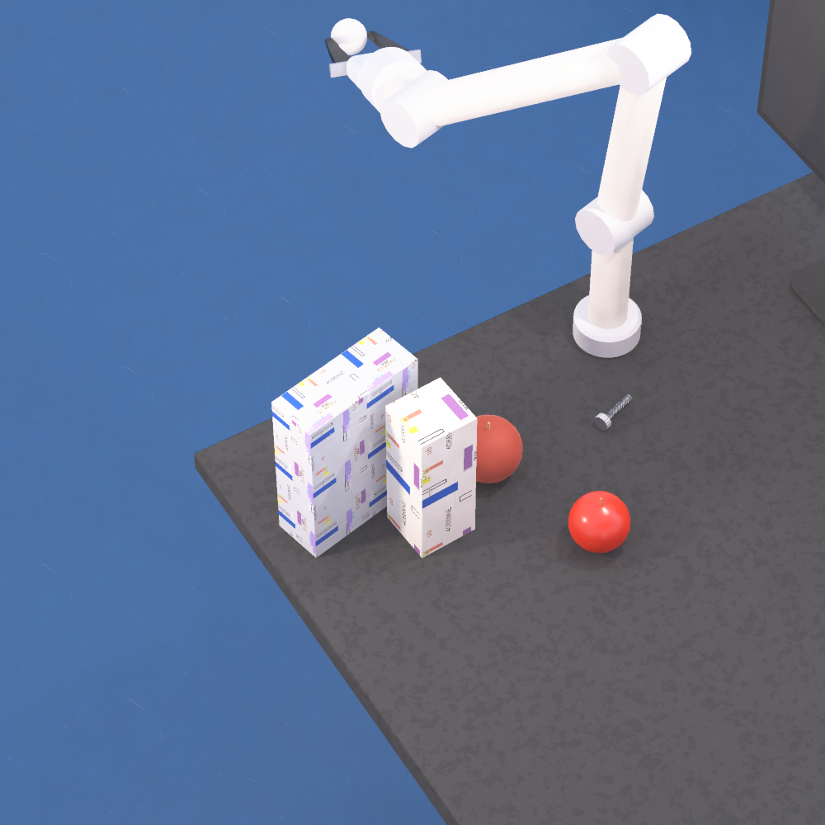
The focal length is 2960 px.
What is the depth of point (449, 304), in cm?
467.2
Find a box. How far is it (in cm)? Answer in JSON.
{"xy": [431, 467], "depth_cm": 312.5}
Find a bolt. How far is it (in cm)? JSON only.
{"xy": [605, 418], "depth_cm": 333.8}
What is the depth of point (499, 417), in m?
3.28
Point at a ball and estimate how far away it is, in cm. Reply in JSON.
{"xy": [350, 35], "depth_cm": 346.4}
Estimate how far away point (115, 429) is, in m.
4.51
